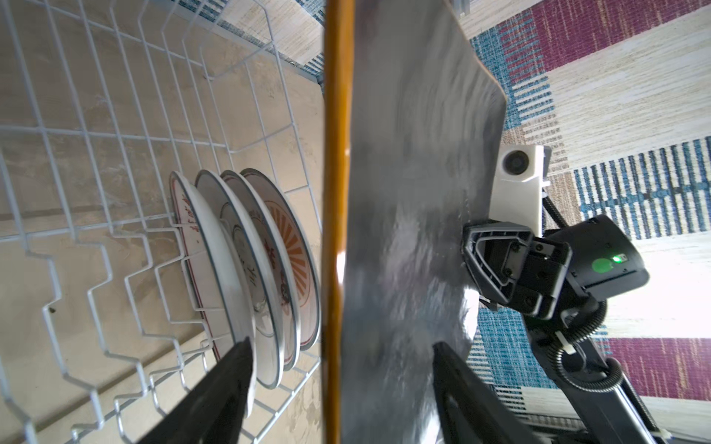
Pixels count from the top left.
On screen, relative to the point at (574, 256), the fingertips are lower.
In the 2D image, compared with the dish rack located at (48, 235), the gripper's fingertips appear lower.
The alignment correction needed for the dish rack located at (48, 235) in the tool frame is 24.6 cm to the left and 2.1 cm down.
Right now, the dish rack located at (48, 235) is 27.6 cm from the gripper tips.
